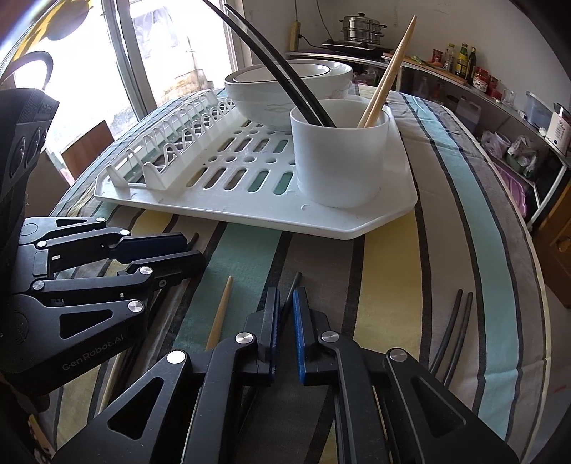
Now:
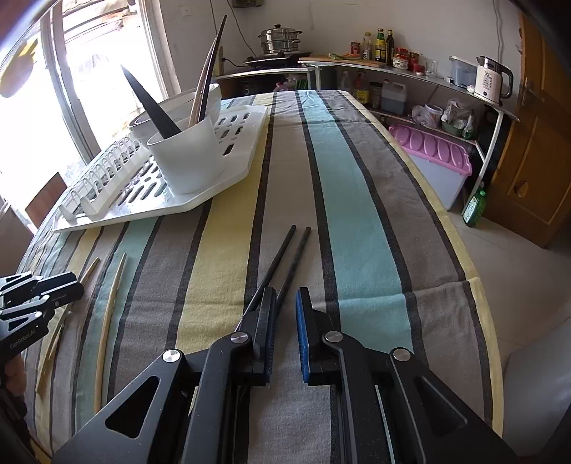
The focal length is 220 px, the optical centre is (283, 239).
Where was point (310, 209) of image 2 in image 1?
[469, 270]
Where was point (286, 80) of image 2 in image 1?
[365, 71]
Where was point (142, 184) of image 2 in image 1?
[242, 165]
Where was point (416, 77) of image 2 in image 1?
[494, 103]
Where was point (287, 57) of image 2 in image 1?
[370, 49]
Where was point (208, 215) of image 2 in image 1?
[362, 247]
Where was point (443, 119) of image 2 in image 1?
[510, 152]
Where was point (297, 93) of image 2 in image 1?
[404, 96]
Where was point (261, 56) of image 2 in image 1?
[341, 41]
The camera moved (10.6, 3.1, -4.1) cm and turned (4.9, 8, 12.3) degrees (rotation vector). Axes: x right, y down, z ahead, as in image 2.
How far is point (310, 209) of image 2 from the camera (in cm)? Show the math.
In image 1: (469, 270)
Lens distortion: too large to triangulate
Depth by eye ≈ 18.1 cm
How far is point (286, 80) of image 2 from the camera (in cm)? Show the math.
In image 1: (365, 71)
Lens distortion: too large to triangulate
Depth by eye ≈ 109.4 cm
